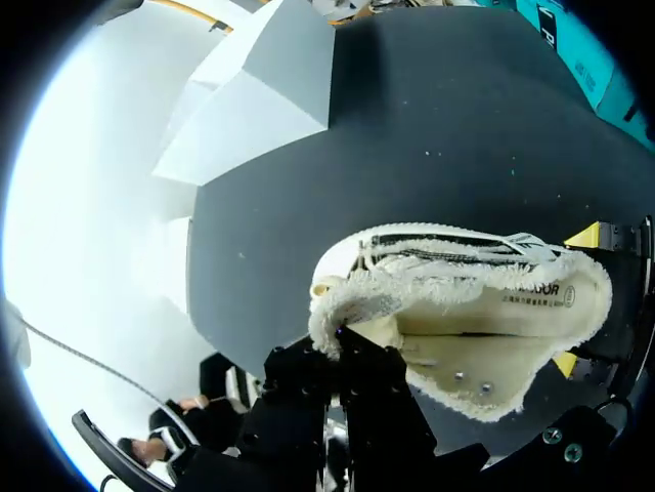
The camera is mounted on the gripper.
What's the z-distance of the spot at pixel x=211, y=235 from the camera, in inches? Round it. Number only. 15
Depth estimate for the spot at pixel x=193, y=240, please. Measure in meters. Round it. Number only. 0.45
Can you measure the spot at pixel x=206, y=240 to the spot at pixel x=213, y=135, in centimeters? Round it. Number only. 24
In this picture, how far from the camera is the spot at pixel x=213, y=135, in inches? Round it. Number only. 9
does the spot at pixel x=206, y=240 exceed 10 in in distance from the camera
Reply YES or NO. YES
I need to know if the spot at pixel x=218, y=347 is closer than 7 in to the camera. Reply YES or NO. NO
